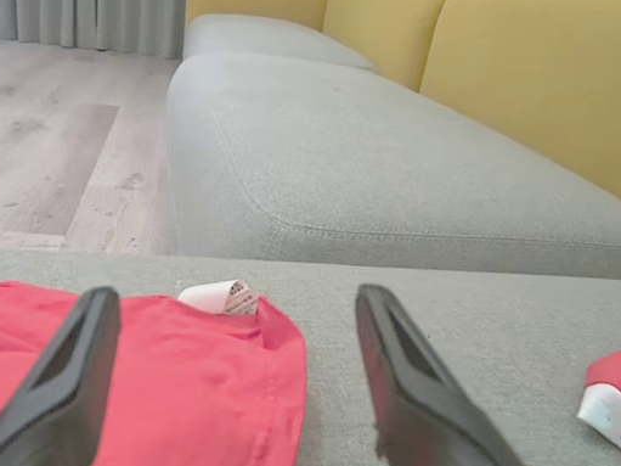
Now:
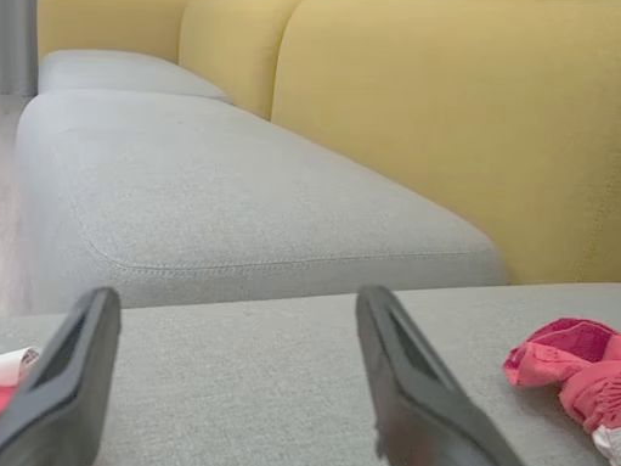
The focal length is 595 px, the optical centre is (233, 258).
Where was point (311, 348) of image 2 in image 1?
[494, 319]
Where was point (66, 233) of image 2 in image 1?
[225, 187]
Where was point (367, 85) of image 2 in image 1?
[536, 62]
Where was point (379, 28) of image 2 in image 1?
[558, 1]
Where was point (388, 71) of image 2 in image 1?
[563, 47]
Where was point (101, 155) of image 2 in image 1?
[258, 115]
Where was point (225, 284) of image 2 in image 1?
[383, 251]
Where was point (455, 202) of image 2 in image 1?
out of view
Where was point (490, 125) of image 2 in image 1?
out of view
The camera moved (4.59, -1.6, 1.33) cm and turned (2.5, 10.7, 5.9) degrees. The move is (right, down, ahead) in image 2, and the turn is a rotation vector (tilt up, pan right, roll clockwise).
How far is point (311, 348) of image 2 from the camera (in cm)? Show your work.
In image 1: (494, 319)
Lens distortion: small
Without the rotation = (494, 319) rotated by (-2.5, -10.7, -5.9) degrees = (377, 321)
Parallax in x = 377 - 311 = 66 px
Pixels from centre = 377 - 233 = 144 px
Depth = (focal length · move right - pixels from centre · move ahead) / parallax = (595 · 4.59 - 144 · 1.33) / 66 = (2731.05 - 191.52) / 66 = 2539.53 / 66 = 38.5 cm
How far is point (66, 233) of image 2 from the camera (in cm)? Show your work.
In image 1: (225, 187)
Lens distortion: small
Without the rotation = (225, 187) rotated by (-2.5, -10.7, -5.9) degrees = (107, 219)
Parallax in x = 107 - 66 = 41 px
Pixels from centre = 107 - 233 = -126 px
Depth = (focal length · move right - pixels from centre · move ahead) / parallax = (595 · 4.59 - (-126) · 1.33) / 41 = (2731.05 - (-167.58)) / 41 = 2898.63 / 41 = 70.7 cm
